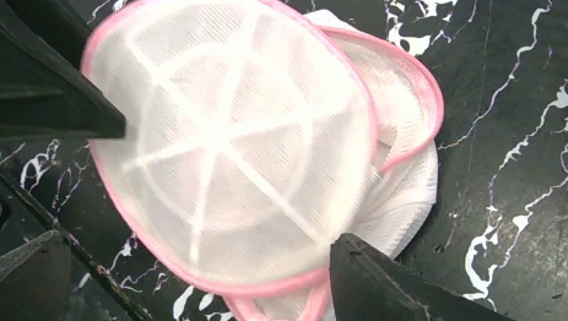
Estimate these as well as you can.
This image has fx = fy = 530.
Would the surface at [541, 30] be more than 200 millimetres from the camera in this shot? Yep
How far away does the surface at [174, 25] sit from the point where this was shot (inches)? Around 10.3 inches
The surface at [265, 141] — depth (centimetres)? Around 25.6 centimetres
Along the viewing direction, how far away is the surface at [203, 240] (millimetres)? Around 263 millimetres
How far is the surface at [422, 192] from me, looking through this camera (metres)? Around 0.289 metres
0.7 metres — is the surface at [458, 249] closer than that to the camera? Yep
